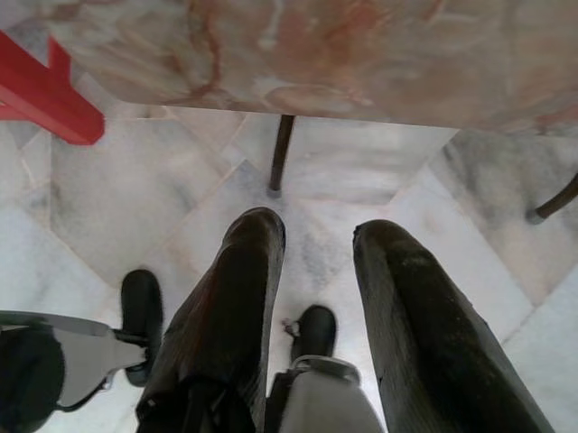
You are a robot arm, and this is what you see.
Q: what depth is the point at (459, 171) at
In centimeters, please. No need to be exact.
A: around 68 centimeters
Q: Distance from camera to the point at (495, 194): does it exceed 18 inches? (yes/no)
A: yes
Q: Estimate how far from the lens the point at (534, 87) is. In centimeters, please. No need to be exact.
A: around 34 centimeters
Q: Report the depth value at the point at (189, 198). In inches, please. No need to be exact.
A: around 26 inches
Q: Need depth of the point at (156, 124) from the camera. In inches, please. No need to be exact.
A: around 27 inches
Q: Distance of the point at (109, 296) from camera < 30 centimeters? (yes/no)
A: no
